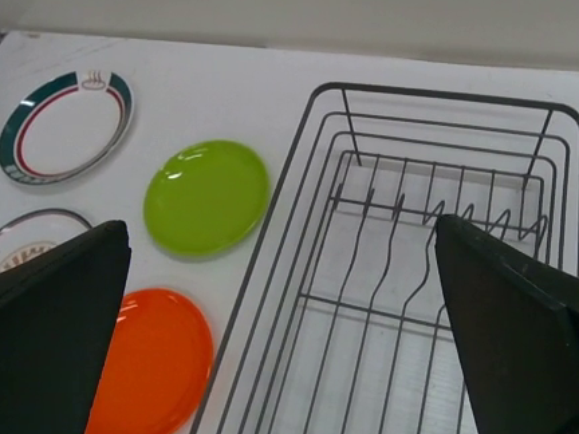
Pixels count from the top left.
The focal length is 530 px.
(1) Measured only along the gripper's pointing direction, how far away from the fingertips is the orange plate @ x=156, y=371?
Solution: 9.2 centimeters or so.
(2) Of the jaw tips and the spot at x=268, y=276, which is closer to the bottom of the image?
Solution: The spot at x=268, y=276 is closer to the bottom edge than the jaw tips.
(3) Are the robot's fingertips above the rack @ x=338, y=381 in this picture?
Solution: Yes.
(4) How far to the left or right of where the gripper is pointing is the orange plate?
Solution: Close to 13.5 centimeters left.
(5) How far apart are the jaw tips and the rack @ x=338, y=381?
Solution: About 37.7 centimeters straight-line.
